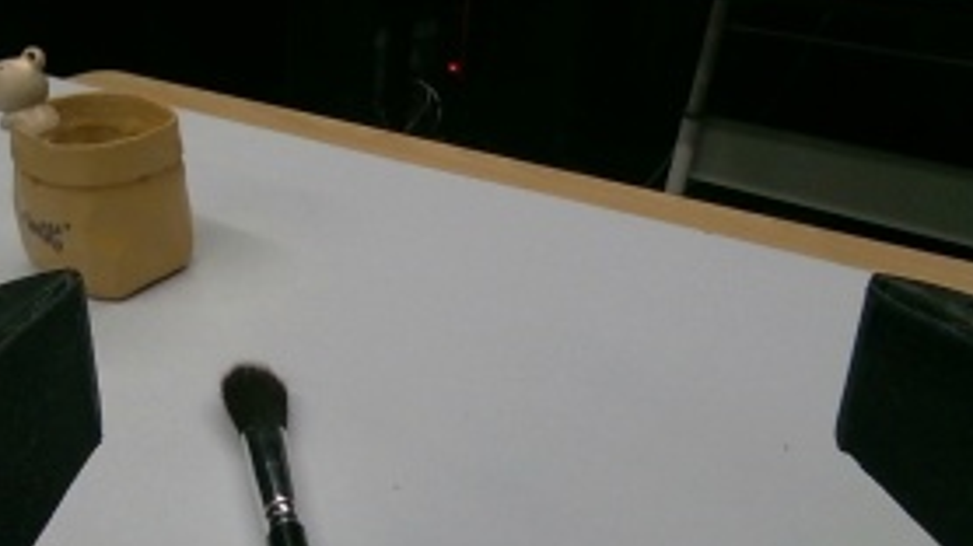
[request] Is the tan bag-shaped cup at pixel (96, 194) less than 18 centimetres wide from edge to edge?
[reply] Yes.
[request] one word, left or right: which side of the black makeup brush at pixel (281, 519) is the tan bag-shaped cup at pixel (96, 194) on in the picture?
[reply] left
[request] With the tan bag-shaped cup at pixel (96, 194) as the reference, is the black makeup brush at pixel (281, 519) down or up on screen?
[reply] down
